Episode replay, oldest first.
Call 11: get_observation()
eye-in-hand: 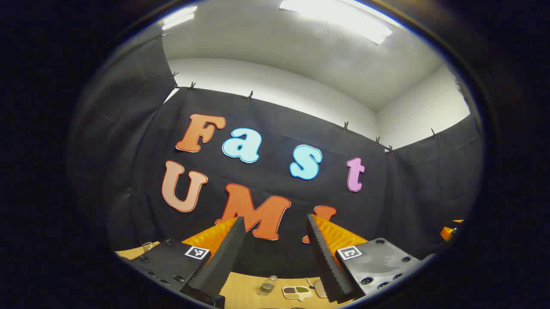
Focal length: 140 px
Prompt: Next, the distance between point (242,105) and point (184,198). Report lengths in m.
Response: 0.714 metres

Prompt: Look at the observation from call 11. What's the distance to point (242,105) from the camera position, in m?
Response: 0.793 metres

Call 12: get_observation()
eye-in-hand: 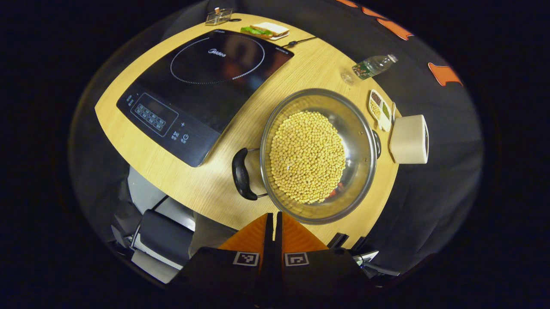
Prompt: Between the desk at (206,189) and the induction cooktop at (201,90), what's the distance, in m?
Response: 0.180 metres

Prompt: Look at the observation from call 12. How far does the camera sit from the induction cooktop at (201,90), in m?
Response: 0.162 metres

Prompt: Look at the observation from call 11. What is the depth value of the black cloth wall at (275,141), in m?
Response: 0.719 metres

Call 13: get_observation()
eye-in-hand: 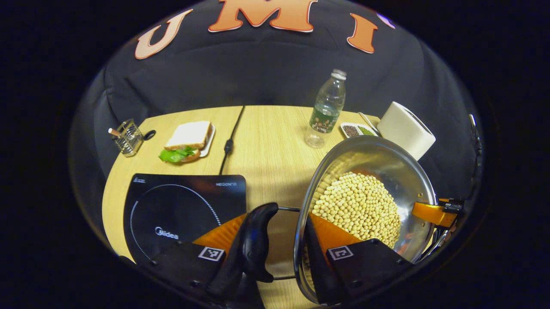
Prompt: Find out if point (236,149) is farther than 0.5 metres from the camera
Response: no

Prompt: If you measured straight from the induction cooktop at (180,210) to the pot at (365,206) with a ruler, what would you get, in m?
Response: 0.283 metres

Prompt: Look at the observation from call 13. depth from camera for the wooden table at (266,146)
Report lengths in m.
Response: 0.320 metres

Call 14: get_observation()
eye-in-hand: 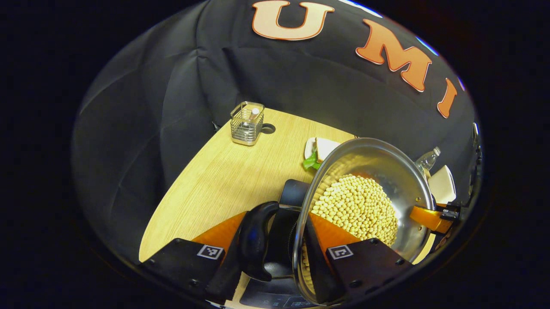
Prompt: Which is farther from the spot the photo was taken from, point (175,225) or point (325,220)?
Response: point (175,225)

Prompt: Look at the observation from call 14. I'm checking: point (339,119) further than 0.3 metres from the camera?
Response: yes

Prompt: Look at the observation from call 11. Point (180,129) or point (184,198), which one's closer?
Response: point (184,198)

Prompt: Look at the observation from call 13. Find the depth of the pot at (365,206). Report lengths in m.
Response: 0.169 metres

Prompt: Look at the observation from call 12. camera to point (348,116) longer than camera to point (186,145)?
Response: yes

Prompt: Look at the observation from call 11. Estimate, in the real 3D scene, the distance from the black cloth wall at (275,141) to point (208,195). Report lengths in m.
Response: 0.470 metres

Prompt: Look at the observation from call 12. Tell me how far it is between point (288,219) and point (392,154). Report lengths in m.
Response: 0.475 metres

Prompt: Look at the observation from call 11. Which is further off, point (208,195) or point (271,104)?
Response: point (271,104)

